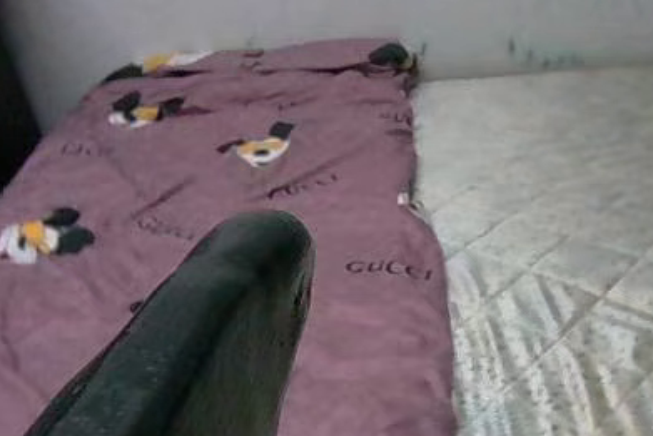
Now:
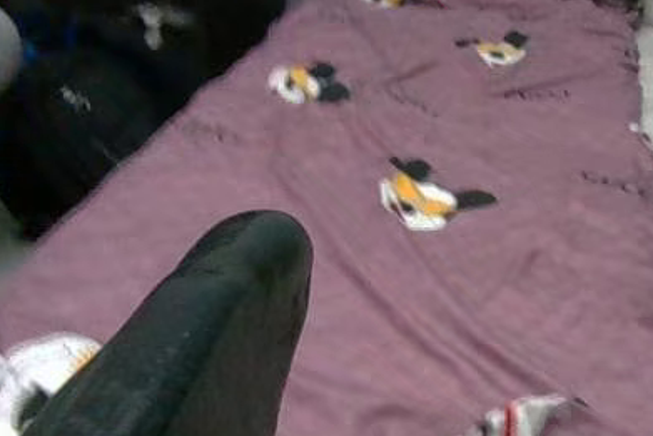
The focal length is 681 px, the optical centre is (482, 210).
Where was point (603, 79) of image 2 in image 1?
[372, 152]
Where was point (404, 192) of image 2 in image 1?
hidden
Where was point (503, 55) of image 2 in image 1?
[267, 151]
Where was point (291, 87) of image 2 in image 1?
[23, 246]
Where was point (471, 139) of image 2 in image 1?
hidden
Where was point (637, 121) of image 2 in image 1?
[407, 189]
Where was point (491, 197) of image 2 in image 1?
hidden
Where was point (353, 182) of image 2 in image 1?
[88, 346]
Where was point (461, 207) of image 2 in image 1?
hidden
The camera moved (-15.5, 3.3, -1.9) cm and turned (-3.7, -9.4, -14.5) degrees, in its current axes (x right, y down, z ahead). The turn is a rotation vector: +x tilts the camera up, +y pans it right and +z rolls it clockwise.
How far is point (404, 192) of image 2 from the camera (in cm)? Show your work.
Same point in image 1: hidden, so can't triangulate
Estimated depth: about 76.7 cm
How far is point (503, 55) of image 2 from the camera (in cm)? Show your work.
Same point in image 1: (267, 151)
Lens distortion: small
Corrected for the turn = (267, 151) rotated by (3.7, 9.4, 14.5) degrees = (408, 73)
Parallax in x = 408 - 503 = -95 px
Pixels from centre = 408 - 482 = -74 px
Depth = (focal length * move right - pixels from centre * move ahead) / parallax = (681 * (-15.5) - (-74) * (-1.9)) / (-95) = (-10555.5 - 140.6) / (-95) = -10696.1 / (-95) = 112.6 cm
